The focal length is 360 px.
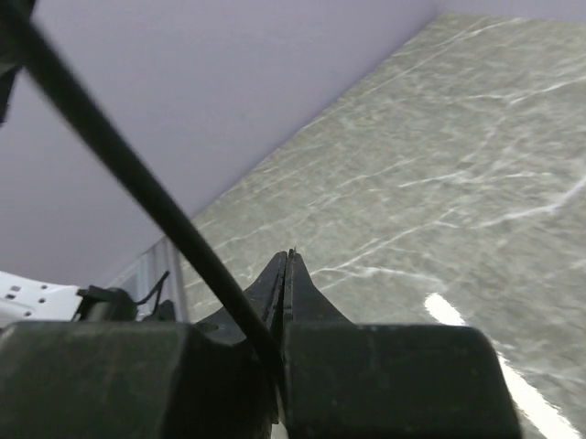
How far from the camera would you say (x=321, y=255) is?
48.3 cm

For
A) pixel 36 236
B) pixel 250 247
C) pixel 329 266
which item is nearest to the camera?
pixel 329 266

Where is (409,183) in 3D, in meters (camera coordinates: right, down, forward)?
(0.146, -0.045, 0.477)

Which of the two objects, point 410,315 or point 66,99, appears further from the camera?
point 410,315

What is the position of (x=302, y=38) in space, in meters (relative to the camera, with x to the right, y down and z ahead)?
(0.005, -0.329, 0.659)

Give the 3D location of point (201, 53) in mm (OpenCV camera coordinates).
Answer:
(-167, -280, 610)

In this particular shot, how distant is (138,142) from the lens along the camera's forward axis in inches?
25.39

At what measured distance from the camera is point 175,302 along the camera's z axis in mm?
602

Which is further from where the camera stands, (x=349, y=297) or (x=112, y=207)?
(x=112, y=207)

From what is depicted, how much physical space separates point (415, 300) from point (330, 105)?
1.555 ft

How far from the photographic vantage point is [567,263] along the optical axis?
1.034 feet

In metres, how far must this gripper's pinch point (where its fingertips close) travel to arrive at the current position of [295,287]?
0.05

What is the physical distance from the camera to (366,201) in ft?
1.64

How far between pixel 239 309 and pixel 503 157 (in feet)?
1.46

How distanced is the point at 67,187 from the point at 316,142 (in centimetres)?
45.7

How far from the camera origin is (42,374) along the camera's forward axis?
0.03m

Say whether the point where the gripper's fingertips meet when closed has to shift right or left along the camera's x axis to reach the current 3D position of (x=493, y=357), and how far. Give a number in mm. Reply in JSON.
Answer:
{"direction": "right", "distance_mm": 23}

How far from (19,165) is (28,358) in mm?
722

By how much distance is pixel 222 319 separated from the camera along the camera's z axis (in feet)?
0.26

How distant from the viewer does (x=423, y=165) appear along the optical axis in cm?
48.3

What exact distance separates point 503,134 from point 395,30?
39.0cm

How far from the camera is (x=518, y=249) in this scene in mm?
346

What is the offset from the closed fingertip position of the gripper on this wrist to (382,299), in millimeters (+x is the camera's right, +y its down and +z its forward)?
(96, 71, 244)

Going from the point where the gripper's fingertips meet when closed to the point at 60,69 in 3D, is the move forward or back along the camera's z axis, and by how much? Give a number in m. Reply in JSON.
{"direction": "back", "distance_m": 0.106}

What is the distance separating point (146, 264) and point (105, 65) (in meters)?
0.38

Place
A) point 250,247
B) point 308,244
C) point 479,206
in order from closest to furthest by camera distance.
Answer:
1. point 479,206
2. point 308,244
3. point 250,247
